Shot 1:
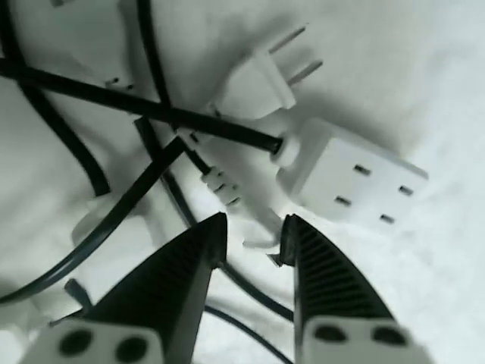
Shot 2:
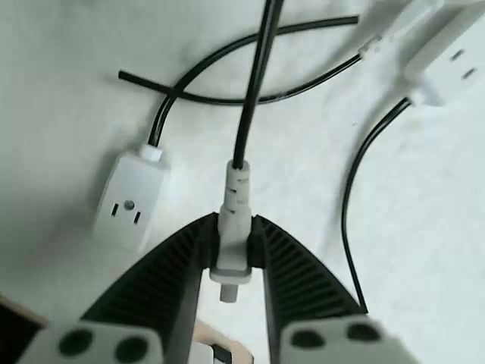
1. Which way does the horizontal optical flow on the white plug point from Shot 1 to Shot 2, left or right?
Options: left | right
left
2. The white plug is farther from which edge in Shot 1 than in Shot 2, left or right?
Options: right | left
left
